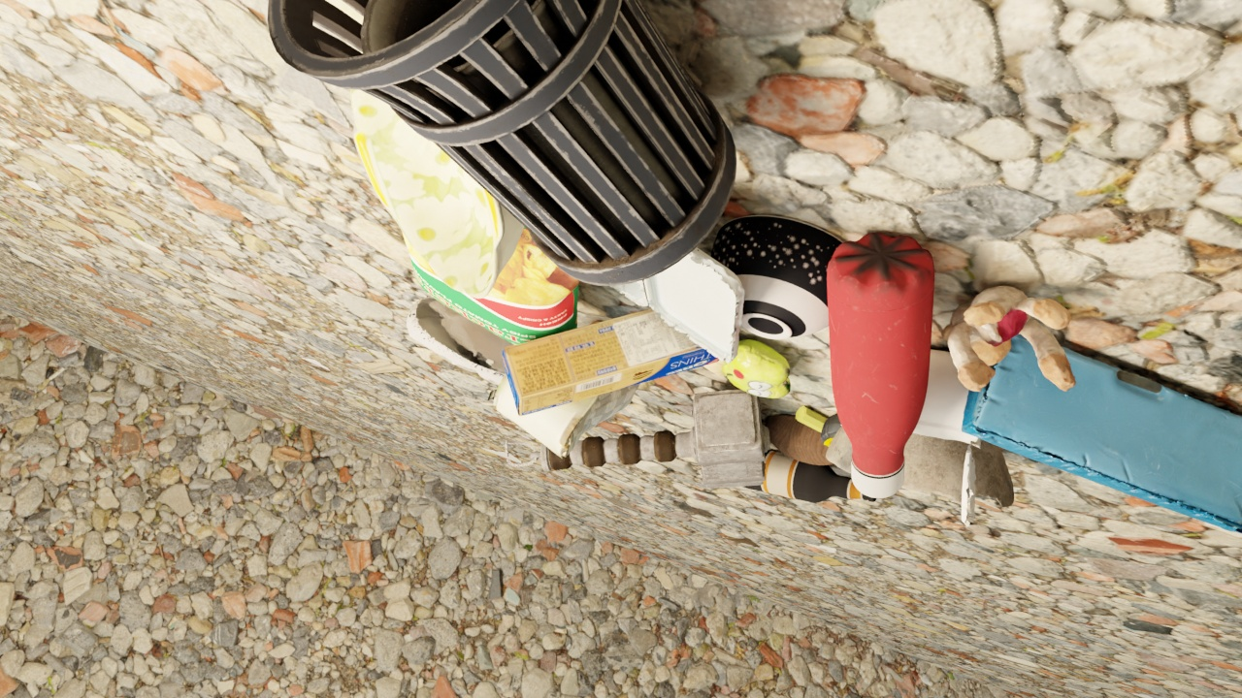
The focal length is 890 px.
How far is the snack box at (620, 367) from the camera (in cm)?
83.5
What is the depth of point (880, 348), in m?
0.65
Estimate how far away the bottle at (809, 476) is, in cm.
121.2
